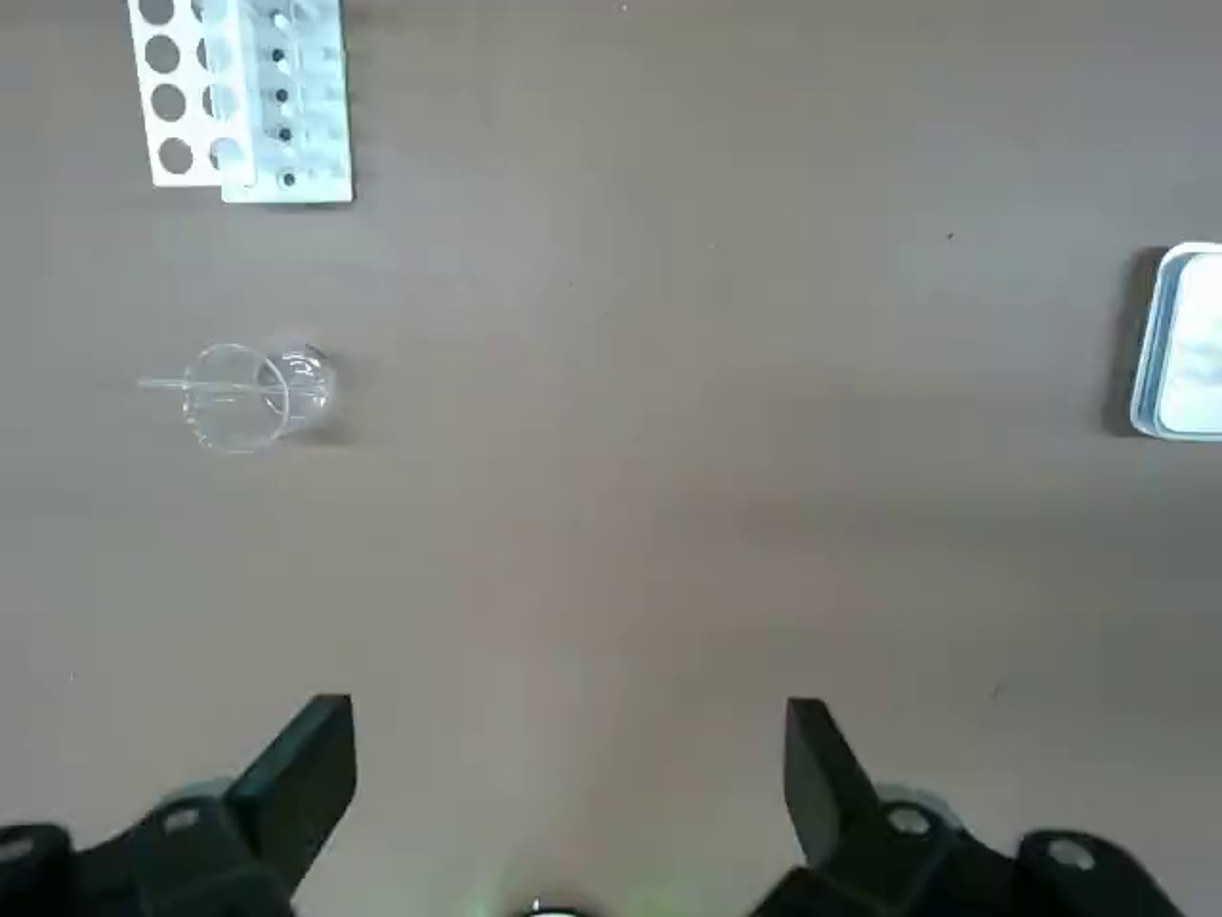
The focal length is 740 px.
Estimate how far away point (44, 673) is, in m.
0.68
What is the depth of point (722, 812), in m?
0.69
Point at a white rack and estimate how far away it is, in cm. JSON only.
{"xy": [243, 86], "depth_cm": 47.6}
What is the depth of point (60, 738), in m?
0.69
